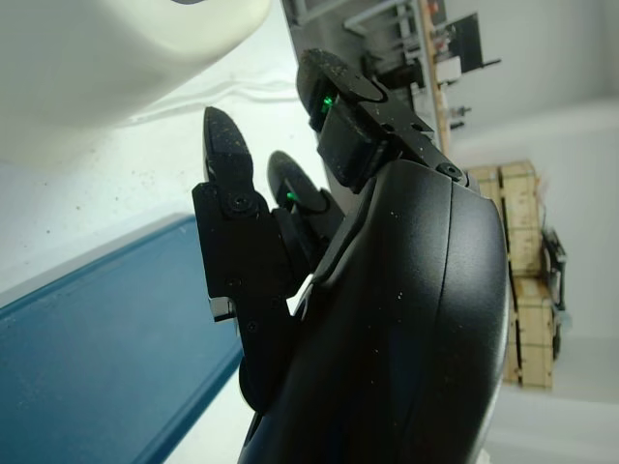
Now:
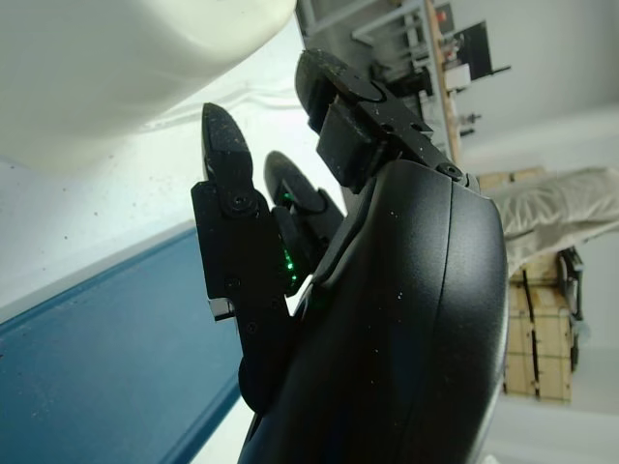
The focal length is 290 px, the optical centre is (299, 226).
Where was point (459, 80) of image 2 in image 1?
[450, 73]
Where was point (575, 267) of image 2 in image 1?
[559, 258]
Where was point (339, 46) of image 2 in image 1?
[331, 36]
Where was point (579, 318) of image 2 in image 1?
[562, 308]
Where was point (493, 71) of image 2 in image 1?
[484, 63]
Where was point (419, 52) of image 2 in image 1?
[411, 43]
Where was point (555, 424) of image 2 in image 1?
[537, 410]
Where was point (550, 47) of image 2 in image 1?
[540, 41]
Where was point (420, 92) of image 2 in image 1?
[412, 84]
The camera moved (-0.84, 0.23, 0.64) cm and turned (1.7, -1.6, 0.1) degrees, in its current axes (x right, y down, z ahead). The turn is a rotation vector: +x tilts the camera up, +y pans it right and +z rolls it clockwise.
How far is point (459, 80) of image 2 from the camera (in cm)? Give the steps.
In image 1: (450, 73)
Lens distortion: small
Corrected for the turn = (450, 73) rotated by (-1.7, 1.6, -0.1) degrees = (458, 81)
Parallax in x = 458 - 459 = -1 px, too small to triangulate
Depth by eye ≈ 235.6 cm
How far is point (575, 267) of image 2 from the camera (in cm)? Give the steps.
In image 1: (559, 258)
Lens distortion: small
Corrected for the turn = (559, 258) rotated by (-1.7, 1.6, -0.1) degrees = (575, 267)
Parallax in x = 575 - 575 = 0 px, too small to triangulate
Depth by eye ≈ 215.0 cm
